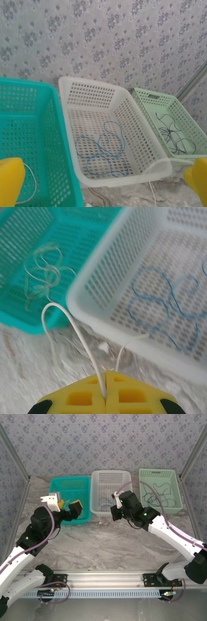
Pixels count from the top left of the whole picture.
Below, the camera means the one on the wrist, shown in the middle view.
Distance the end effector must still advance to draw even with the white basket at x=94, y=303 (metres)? 0.210
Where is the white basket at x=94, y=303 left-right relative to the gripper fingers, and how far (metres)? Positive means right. -0.015
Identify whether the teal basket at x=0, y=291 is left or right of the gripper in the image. left
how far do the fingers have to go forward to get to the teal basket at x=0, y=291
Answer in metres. 0.325
